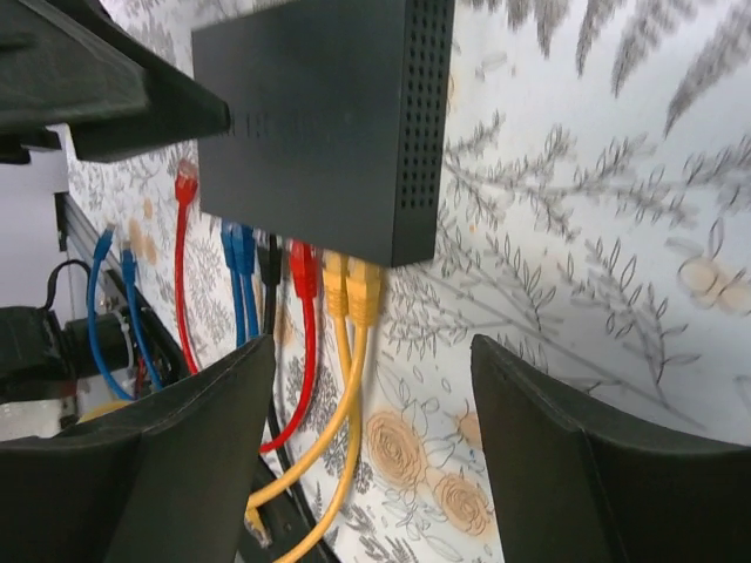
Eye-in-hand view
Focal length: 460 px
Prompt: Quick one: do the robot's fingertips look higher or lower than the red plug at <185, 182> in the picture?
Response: The robot's fingertips are lower in the picture.

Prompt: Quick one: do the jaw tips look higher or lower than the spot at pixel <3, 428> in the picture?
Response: In the picture, the jaw tips appear higher than the spot at pixel <3, 428>.

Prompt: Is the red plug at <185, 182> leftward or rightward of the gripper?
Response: For the red plug at <185, 182>, it's left.

